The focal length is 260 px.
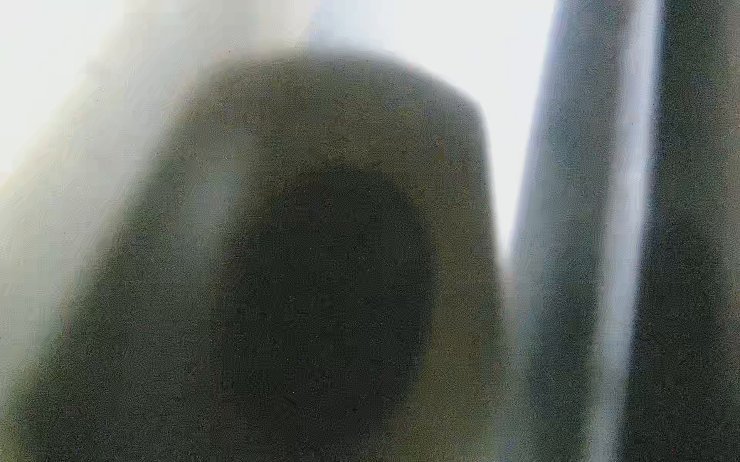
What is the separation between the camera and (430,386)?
2.9 centimetres

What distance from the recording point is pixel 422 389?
0.095 feet

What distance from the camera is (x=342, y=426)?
41mm

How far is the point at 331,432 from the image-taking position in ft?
0.133
